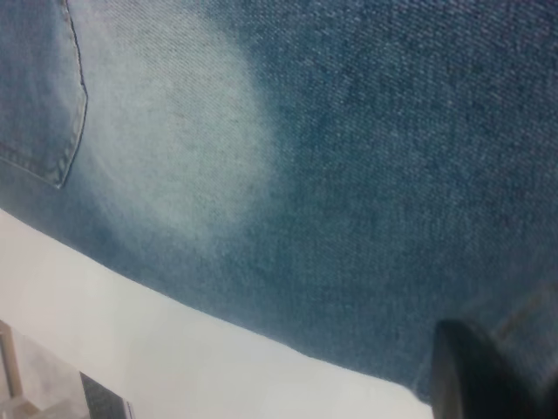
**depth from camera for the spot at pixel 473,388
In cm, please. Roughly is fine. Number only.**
9

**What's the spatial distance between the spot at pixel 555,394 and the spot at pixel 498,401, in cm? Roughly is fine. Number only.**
1

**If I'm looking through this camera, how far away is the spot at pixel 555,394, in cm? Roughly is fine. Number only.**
9

